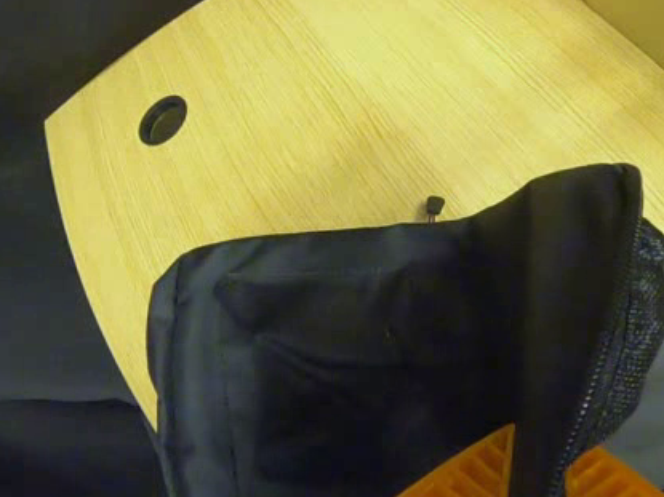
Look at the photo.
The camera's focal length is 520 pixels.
What is the distance between the camera and pixel (607, 141)?
Around 34.7 centimetres.
Let me know the depth of pixel (500, 352).
Around 29.3 centimetres.
Can you tell if pixel (231, 15) is closer to the camera than pixel (660, 51)? (yes/no)
No.
How far back from the lens is pixel (263, 352)?
Around 32.4 centimetres.
depth check: pixel (167, 53) vs pixel (210, 293), which is farther
Pixel (167, 53).
